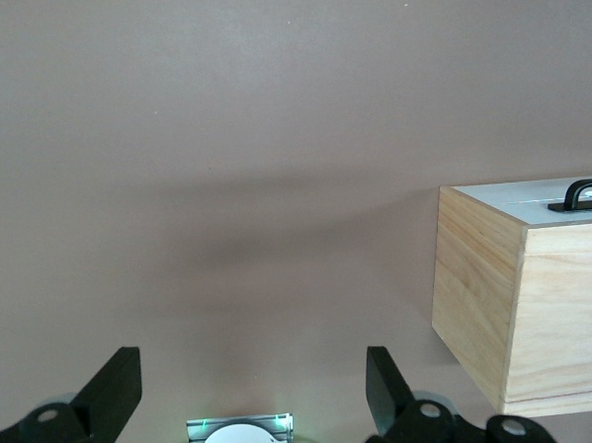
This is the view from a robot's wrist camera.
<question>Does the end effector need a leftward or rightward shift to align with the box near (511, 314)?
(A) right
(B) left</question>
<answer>(A)</answer>
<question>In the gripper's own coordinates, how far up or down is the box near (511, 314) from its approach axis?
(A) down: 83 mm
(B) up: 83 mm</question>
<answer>(A)</answer>
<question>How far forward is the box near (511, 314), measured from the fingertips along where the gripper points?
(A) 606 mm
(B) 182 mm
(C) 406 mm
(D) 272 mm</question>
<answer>(D)</answer>
